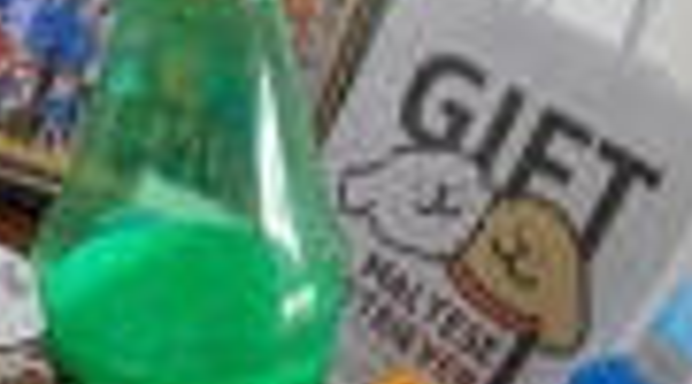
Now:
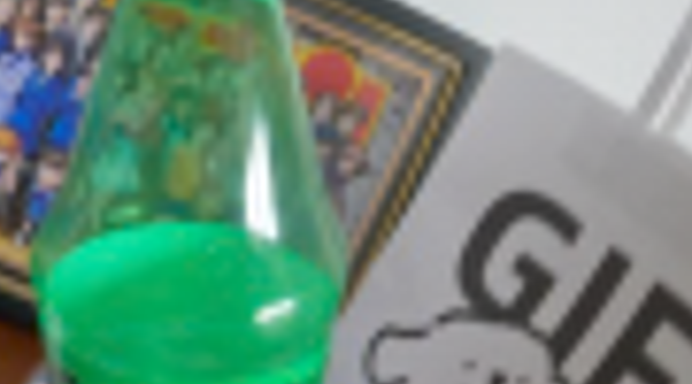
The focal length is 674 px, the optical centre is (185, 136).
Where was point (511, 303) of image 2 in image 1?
[443, 134]
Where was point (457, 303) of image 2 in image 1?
[402, 141]
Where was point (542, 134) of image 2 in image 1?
[450, 15]
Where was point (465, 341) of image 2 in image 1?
[413, 167]
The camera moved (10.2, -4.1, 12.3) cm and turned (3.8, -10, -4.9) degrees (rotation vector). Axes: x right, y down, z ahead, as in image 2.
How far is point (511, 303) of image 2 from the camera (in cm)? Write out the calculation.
In image 1: (443, 134)
Lens distortion: too large to triangulate
Depth by eye ≈ 33.3 cm
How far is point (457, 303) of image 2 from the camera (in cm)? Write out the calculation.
In image 1: (402, 141)
Lens distortion: too large to triangulate
Depth by eye ≈ 36.0 cm
